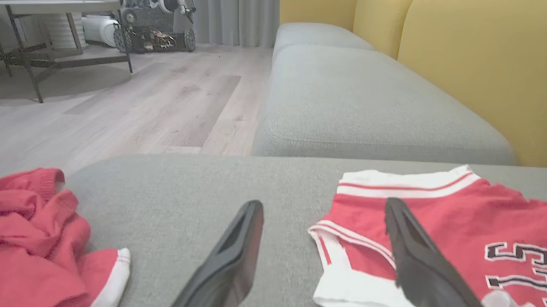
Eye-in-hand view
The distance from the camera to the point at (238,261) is 7.9 cm.
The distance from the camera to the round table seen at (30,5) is 163.5 cm.
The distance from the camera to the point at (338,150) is 58.2 cm.
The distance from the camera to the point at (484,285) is 21.2 cm.
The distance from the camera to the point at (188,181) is 38.2 cm.
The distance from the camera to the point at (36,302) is 19.5 cm.
